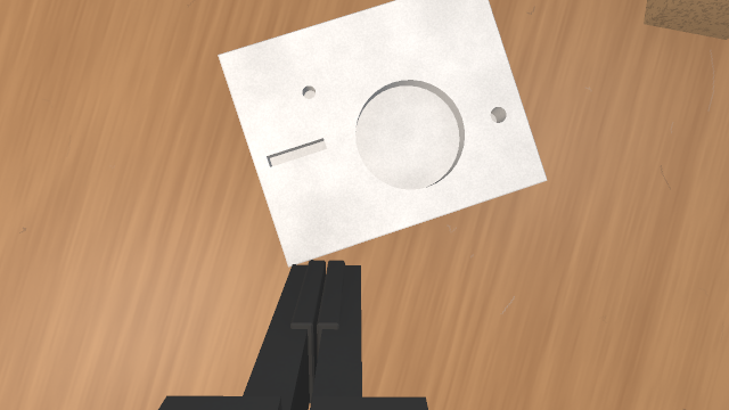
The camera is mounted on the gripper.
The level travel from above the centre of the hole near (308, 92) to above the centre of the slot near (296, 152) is 1.0 inches.
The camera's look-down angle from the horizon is 88°.
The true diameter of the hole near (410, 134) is 1.8 inches.
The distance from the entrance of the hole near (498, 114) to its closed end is 0.4 inches.
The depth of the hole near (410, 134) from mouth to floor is 0.3 inches.
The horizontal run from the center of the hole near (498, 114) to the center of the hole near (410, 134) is 1.5 inches.
